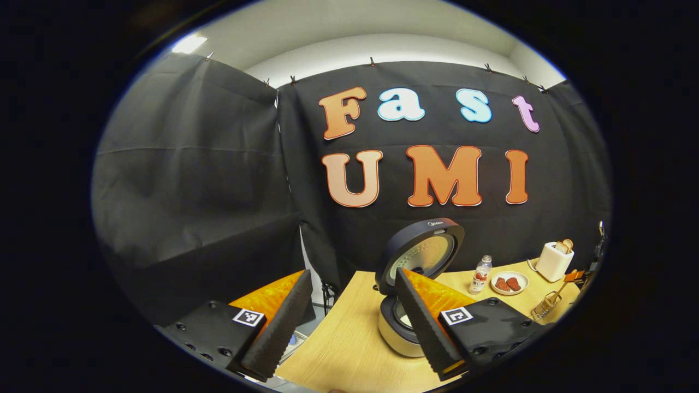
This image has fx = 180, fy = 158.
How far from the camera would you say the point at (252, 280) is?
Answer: about 60.0 cm
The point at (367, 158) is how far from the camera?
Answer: about 80.6 cm
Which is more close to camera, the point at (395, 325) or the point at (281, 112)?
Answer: the point at (395, 325)
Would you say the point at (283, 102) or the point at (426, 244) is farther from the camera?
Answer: the point at (283, 102)
